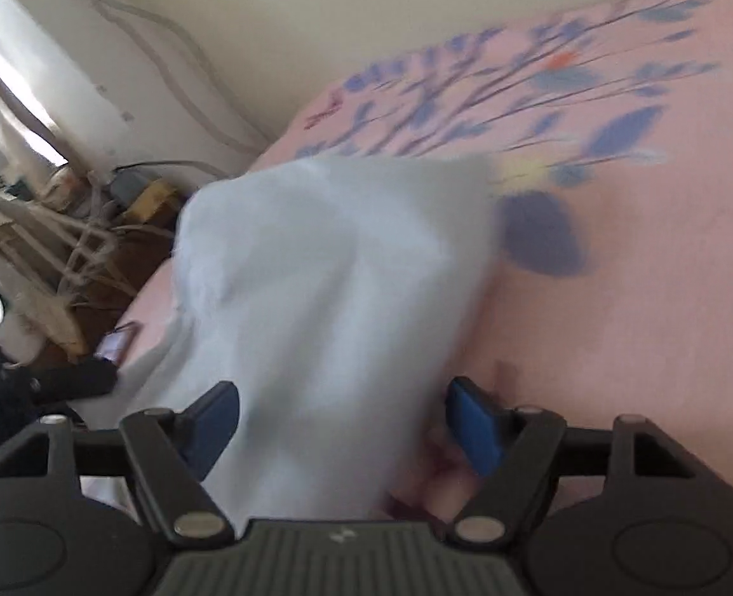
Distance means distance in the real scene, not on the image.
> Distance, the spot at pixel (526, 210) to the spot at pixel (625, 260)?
roughly 6.7 centimetres
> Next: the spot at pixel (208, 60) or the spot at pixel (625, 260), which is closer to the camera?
the spot at pixel (625, 260)
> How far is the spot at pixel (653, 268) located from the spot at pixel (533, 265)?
roughly 5.4 centimetres
